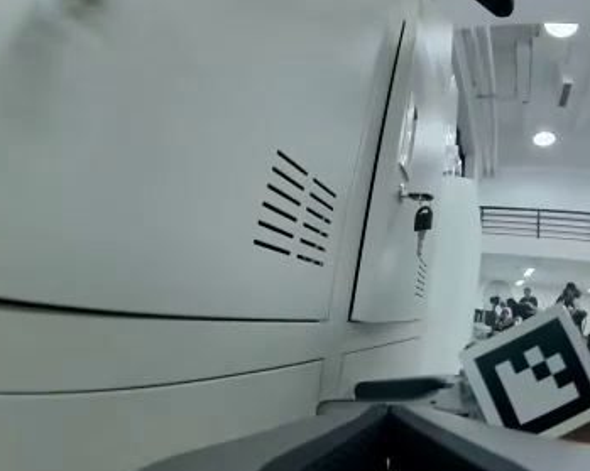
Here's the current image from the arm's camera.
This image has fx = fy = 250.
- In three-dimensional space, how far apart are point <509, 85> and point <289, 129>? Tell me briefly.
- About 5686 mm apart.
- i need the depth for point <553, 90>
Tell me briefly.
- 2920 mm or so.
- Point <381, 162> or point <406, 316>, farther from camera? Tell me briefly.
- That would be point <406, 316>.
- Of point <289, 129> and point <509, 85>, which one is farther from the camera? Tell me briefly.
- Point <509, 85> is deeper.
- What is the depth value of point <555, 71>? Tell me briefly.
- The camera is 2645 mm from point <555, 71>.
- the depth at point <494, 375>? Tell me briefly.
- Point <494, 375> sits about 87 mm away.
